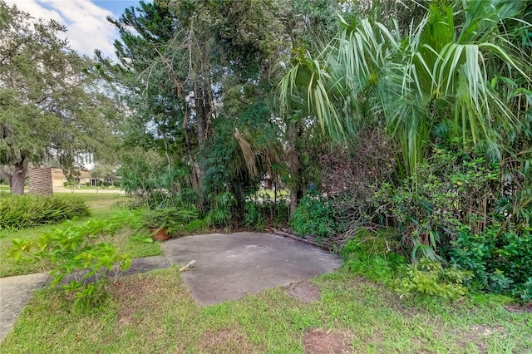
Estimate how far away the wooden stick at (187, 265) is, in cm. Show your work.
Opposite edges: (180, 272), (195, 260)
True span ~ 27.6 cm
Span in the image = sqrt((195 - 180)**2 + (272 - 260)**2) = 19 px
Focal length ~ 230 px
Distance = focal length * true span / span in the image = 230 * 27.6 / 19 = 334.1 cm
